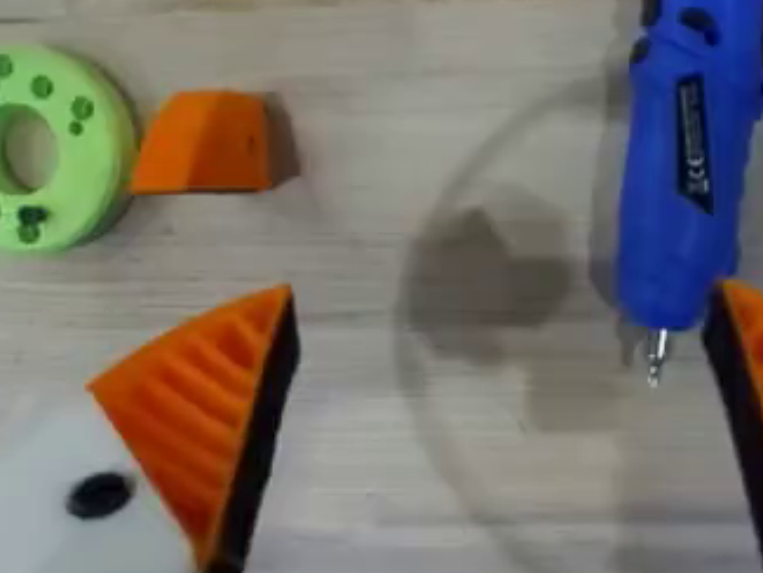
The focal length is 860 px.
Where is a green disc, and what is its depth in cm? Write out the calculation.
Pixel: (12, 81)
Endpoints: (28, 45), (28, 250)
Size in the image = 250 - 45 = 205 px
Actual size ≈ 8.5 cm
Distance from the camera = focal length × actual size / size in the image = 860 × 8.5 / 205 = 35.7 cm
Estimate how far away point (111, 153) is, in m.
0.36
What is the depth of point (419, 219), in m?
0.37
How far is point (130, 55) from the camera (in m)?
0.37
